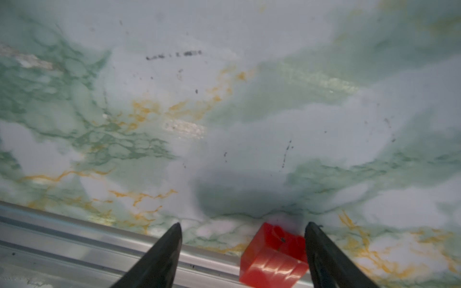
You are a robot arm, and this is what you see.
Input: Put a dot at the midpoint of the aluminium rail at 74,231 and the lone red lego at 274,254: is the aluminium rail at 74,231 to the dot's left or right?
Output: left
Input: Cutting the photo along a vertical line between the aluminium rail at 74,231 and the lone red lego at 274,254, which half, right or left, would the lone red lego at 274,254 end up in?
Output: right
